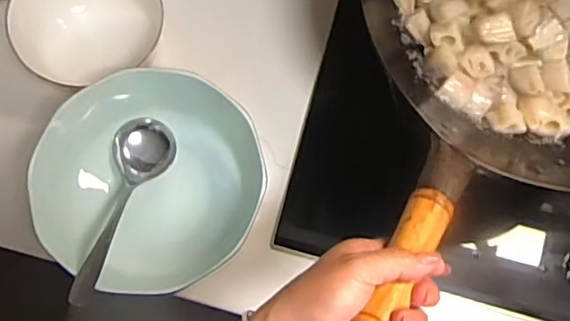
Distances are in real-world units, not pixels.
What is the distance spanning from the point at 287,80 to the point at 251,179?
0.135 m

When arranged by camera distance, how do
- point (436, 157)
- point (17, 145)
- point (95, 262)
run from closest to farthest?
point (436, 157) < point (95, 262) < point (17, 145)

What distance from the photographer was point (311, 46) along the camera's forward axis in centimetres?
64.0

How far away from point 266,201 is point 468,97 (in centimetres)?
22.1

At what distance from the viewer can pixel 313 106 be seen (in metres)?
0.606

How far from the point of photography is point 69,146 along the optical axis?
515 mm

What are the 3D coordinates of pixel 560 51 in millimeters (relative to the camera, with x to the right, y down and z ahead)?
(257, -102, 528)

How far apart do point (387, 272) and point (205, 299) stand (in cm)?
23.1

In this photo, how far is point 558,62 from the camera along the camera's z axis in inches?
20.63

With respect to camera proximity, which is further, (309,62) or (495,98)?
(309,62)

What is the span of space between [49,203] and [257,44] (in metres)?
0.288

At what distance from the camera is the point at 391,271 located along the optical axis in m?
0.347

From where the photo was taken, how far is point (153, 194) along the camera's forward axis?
549 mm

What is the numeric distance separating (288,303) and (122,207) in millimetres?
251

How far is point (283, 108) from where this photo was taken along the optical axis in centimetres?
61.4

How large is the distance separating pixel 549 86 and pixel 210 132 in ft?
1.101

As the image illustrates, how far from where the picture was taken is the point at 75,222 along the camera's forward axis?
0.532 metres

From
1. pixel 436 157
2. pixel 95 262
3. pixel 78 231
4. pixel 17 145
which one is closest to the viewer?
pixel 436 157

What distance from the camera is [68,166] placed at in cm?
51.7

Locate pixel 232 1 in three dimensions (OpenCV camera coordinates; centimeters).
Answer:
(-6.3, -18.7, 64.8)

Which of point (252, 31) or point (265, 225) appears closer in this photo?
point (265, 225)

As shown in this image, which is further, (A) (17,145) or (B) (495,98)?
(A) (17,145)

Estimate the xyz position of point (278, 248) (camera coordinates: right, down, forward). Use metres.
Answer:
(-0.007, 0.091, 0.577)
